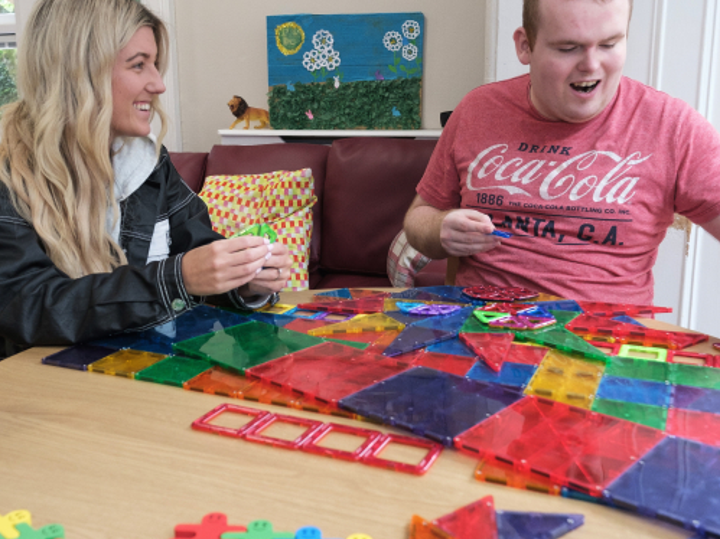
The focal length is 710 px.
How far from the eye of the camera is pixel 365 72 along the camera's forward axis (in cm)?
300

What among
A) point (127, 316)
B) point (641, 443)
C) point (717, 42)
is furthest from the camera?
point (717, 42)

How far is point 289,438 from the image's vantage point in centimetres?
80

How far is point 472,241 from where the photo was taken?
1.44 meters

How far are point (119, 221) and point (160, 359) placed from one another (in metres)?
0.46

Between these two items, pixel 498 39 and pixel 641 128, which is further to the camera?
pixel 498 39

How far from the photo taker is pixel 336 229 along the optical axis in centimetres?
271

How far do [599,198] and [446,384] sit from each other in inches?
30.2

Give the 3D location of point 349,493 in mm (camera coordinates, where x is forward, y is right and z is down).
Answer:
(696, -10, 216)

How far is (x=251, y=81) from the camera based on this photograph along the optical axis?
326cm

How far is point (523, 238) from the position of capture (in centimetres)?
155

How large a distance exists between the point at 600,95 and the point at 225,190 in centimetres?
150

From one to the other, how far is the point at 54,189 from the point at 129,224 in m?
0.19

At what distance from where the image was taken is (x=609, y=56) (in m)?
1.43

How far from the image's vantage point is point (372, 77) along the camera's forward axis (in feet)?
9.85

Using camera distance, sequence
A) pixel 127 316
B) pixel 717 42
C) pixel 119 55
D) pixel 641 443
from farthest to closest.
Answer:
pixel 717 42, pixel 119 55, pixel 127 316, pixel 641 443

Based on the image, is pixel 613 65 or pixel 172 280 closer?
pixel 172 280

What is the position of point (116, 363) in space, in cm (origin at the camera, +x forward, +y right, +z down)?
(101, -35, 13)

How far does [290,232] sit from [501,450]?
73.2 inches

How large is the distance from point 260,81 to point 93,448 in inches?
106

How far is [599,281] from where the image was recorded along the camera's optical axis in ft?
4.96

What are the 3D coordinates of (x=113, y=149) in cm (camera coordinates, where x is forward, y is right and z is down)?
(144, -51, -25)

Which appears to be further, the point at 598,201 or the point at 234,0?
the point at 234,0
